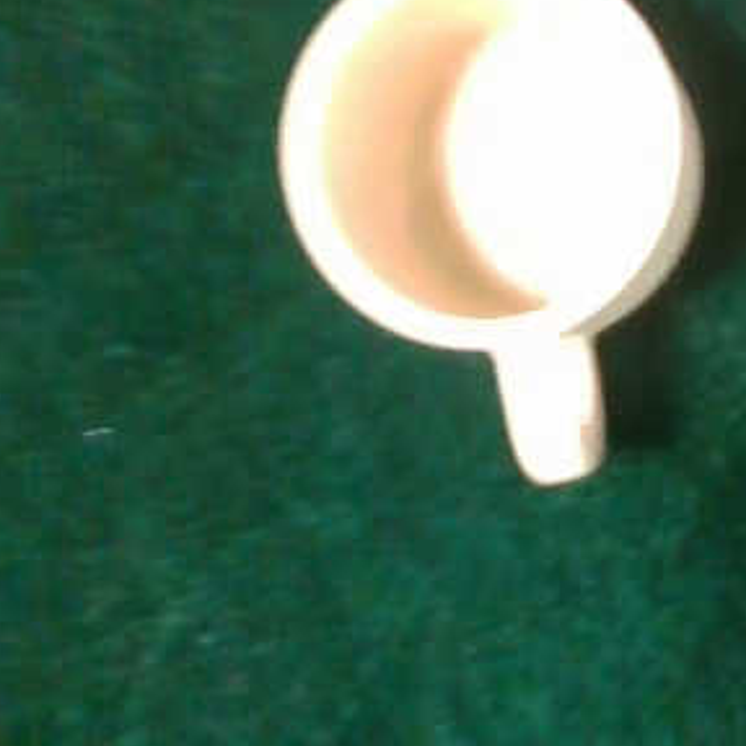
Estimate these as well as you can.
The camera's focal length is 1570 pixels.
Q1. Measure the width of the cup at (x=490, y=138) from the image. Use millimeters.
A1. Approx. 48 mm

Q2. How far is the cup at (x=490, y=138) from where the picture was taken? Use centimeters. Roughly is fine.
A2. Approx. 19 cm

